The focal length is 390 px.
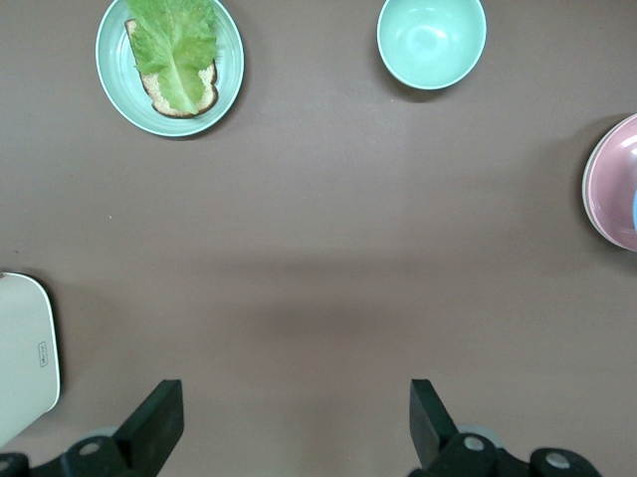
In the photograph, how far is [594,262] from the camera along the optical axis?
1.864ft

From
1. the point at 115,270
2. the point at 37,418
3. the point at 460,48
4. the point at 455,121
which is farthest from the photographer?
the point at 37,418

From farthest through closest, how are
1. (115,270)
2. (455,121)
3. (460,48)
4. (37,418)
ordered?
1. (37,418)
2. (115,270)
3. (455,121)
4. (460,48)

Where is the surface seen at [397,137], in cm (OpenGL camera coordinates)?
(10.7, 14.9, -54.4)

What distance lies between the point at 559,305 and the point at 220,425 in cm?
56.7

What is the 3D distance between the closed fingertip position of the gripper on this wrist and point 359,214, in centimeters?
41.7

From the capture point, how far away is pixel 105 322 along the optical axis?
0.602 m

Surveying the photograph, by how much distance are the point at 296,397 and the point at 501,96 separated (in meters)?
0.543

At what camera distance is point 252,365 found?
608mm

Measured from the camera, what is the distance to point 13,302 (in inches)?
20.52

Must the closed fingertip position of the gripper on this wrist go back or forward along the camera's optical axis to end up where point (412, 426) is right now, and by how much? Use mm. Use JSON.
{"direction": "back", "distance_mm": 19}

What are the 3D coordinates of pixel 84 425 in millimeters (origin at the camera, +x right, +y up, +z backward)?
(-394, -304, -634)

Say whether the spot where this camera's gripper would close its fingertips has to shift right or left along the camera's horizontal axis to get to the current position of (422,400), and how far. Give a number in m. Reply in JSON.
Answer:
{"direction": "right", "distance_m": 0.045}

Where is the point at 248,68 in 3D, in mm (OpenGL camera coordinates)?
(-102, 243, -533)

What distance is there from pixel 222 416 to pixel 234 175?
0.389 meters

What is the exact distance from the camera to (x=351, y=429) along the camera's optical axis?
62.3 cm

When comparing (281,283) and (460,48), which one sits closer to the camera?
(460,48)

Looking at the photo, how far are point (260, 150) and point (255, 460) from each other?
1.649 feet

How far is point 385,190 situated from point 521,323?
0.961 feet

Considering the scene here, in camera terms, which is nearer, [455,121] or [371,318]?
[455,121]

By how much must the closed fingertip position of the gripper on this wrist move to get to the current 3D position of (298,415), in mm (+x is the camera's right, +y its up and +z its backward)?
(-28, -218, -456)

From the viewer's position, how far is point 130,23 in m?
0.505

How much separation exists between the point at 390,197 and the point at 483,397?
1.153 feet

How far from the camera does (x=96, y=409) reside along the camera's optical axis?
628mm

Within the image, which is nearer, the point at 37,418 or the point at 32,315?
the point at 32,315

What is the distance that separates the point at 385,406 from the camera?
0.614 metres

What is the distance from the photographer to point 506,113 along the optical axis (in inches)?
21.08
